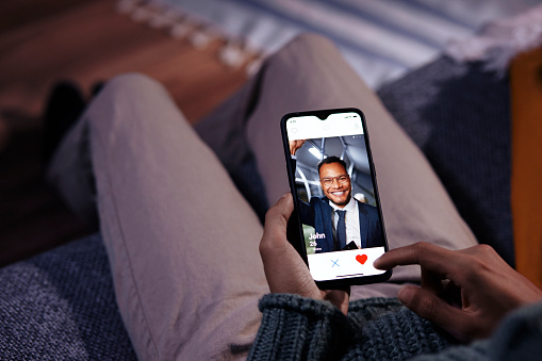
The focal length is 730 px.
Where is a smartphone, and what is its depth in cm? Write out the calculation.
Pixel: (334, 197)
Endpoints: (319, 110), (349, 284)
Apparent span = sqrt((349 - 319)^2 + (284 - 110)^2) = 177 px
True span: about 15.0 cm
Depth = focal length * true span / apparent span = 730 * 15.0 / 177 = 61.9 cm
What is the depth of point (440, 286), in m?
0.647
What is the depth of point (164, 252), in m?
0.784
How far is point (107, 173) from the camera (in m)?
0.897
